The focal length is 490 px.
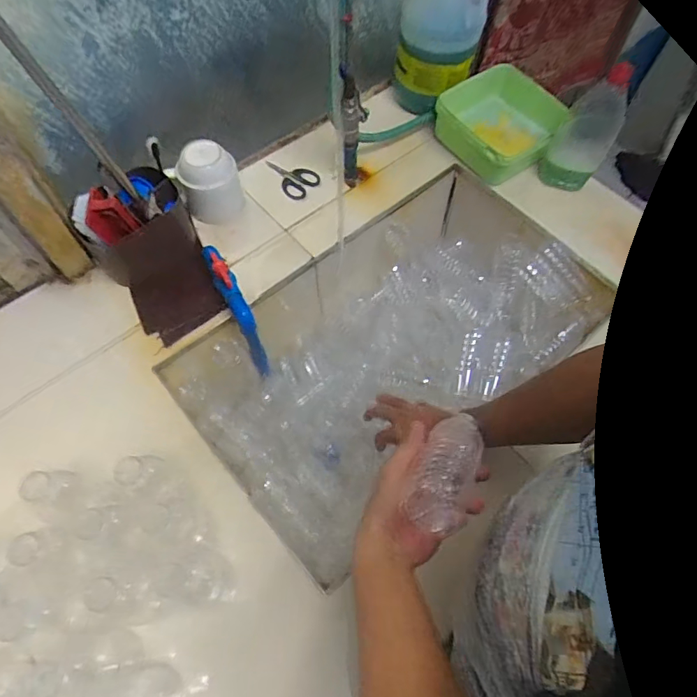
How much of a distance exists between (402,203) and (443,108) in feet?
0.68

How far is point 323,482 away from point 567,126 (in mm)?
774

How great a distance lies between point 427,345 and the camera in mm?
920

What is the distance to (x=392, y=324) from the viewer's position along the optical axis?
0.96 metres

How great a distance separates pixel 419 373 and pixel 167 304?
0.45 metres

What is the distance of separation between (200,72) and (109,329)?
0.46m

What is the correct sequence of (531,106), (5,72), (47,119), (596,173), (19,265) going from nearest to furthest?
(5,72)
(47,119)
(19,265)
(596,173)
(531,106)

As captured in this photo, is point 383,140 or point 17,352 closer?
point 17,352

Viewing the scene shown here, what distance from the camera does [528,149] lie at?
36.12 inches

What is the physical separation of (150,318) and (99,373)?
0.12 meters

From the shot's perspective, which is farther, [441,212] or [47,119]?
[441,212]

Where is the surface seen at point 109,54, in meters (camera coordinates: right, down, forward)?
(-0.323, -0.397, 0.657)

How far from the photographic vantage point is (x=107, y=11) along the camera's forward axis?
0.62m

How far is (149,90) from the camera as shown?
29.01 inches

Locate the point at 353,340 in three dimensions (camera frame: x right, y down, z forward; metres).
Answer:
(0.010, -0.016, 0.968)

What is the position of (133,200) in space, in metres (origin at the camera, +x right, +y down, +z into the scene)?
(-0.325, -0.223, 0.733)

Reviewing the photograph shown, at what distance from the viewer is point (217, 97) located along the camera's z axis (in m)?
0.86

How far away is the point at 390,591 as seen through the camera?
1.364 ft

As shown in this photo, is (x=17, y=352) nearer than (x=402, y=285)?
Yes

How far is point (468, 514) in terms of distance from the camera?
45.5 cm

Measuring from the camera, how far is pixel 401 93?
3.404 ft

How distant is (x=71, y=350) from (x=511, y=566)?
76.9 cm

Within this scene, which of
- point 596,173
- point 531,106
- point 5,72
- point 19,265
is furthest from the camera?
point 531,106
